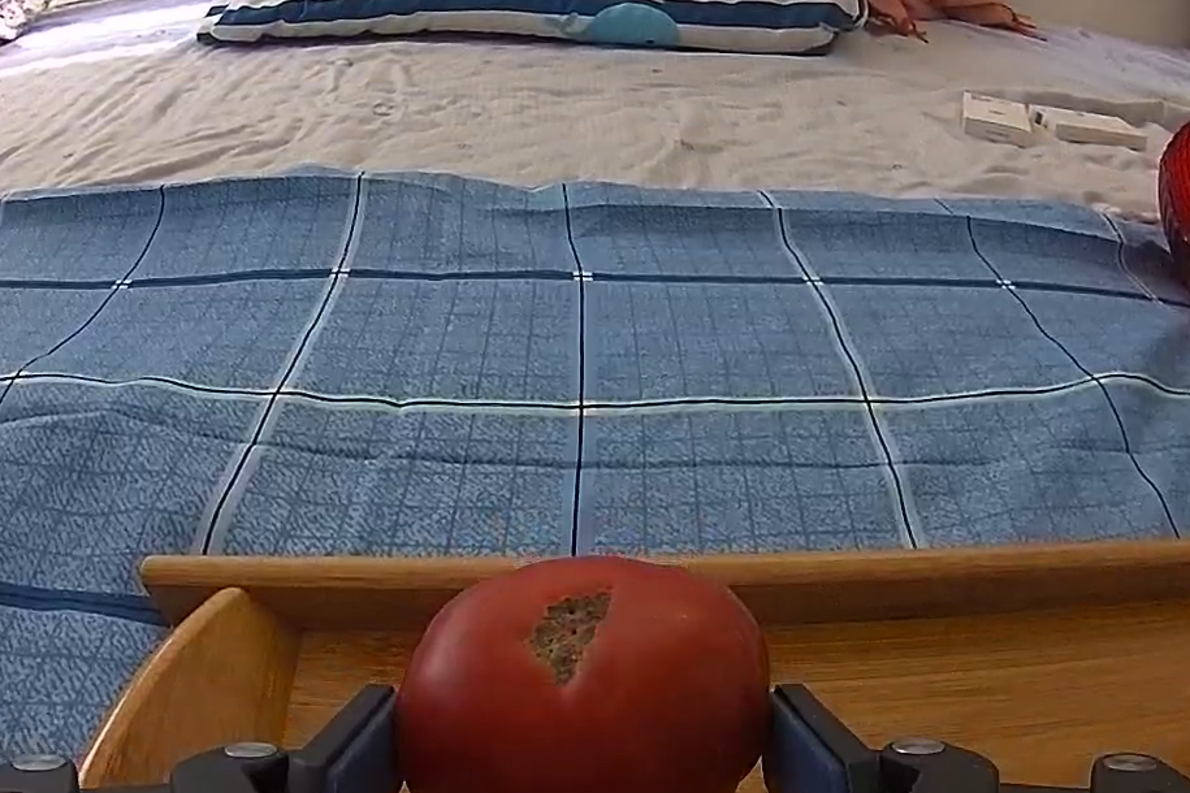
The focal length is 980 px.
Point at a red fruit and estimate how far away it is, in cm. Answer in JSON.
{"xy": [583, 706], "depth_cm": 12.8}
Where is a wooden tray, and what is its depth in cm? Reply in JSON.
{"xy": [1046, 659], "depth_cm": 24.2}
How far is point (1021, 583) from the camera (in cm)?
25.2
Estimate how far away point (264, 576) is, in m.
0.236
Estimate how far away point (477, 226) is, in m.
0.453
